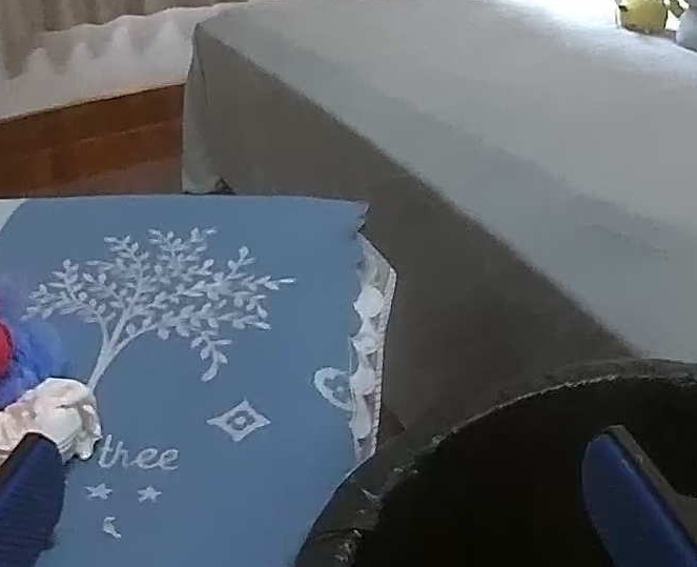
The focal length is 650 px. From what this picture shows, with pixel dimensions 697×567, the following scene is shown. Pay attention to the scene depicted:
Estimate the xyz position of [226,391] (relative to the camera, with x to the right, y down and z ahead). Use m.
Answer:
(-0.069, 0.062, 0.359)

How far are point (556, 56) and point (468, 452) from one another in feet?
3.656

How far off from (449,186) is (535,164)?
0.106m

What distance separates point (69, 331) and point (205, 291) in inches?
3.94

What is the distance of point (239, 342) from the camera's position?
39.8cm

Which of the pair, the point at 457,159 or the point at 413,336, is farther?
the point at 413,336

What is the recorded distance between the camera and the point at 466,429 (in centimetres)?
30.6

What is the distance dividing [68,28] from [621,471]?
87.47 inches

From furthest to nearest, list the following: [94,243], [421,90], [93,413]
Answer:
[421,90] > [94,243] > [93,413]

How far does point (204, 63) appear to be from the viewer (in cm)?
171.9

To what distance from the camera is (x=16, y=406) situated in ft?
0.975

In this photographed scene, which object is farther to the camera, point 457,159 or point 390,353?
point 390,353

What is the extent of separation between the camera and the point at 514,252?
62.9cm

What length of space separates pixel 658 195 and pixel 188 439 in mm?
556

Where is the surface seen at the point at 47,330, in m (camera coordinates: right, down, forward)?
(-0.203, 0.034, 0.406)

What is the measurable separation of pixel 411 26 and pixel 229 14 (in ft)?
1.771

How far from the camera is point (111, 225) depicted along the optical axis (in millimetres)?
530

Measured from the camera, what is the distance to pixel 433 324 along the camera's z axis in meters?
0.806

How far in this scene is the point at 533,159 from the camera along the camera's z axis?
73.7cm

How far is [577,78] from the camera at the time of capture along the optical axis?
1060 mm

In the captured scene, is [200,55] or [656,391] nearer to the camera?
[656,391]

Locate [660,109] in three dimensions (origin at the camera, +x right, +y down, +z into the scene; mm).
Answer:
(497, -268, 914)

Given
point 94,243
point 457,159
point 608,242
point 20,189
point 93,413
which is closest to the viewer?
point 93,413
